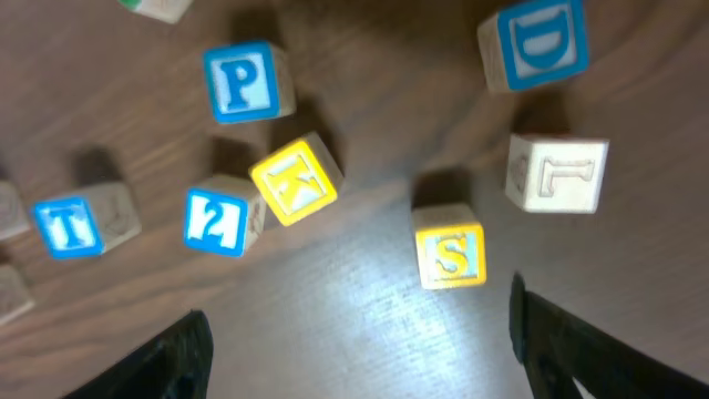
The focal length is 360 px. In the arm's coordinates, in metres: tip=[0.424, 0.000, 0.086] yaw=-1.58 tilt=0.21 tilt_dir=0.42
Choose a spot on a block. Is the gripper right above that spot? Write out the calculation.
Block: pixel (533, 34)
Spot straight below the gripper: (369, 218)
Offset right in the picture ≈ 0.063 m
Offset up in the picture ≈ 0.086 m
Picture right, in the arm's axes = (cos(yaw), sin(yaw)) = (cos(-1.58), sin(-1.58)) = (-0.009, -1.000)
Picture up, in the arm's axes = (-sin(yaw), cos(yaw)) = (1.000, -0.009)
Move = offset right · picture right + offset up · picture up = 0.063 · (-0.009, -1.000) + 0.086 · (1.000, -0.009) = (0.085, -0.064) m
Goal = tip + move = (0.424, 0.000) + (0.085, -0.064) = (0.509, -0.064) m
Distance to move = √(0.085² + (-0.064)²) = 0.106 m
Lined up (within 0.02 m)? 0.106 ≥ 0.02, so no
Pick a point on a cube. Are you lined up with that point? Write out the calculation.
Cube: pixel (249, 83)
Spot straight below the gripper: (369, 218)
Offset right in the picture ≈ -0.050 m
Offset up in the picture ≈ 0.068 m
Picture right, in the arm's axes = (cos(yaw), sin(yaw)) = (cos(-1.58), sin(-1.58)) = (-0.009, -1.000)
Picture up, in the arm's axes = (-sin(yaw), cos(yaw)) = (1.000, -0.009)
Move = offset right · picture right + offset up · picture up = -0.050 · (-0.009, -1.000) + 0.068 · (1.000, -0.009) = (0.068, 0.049) m
Goal = tip + move = (0.424, 0.000) + (0.068, 0.049) = (0.492, 0.049) m
Distance to move = √(0.068² + 0.049²) = 0.084 m
Lined up (within 0.02 m)? 0.084 ≥ 0.02, so no
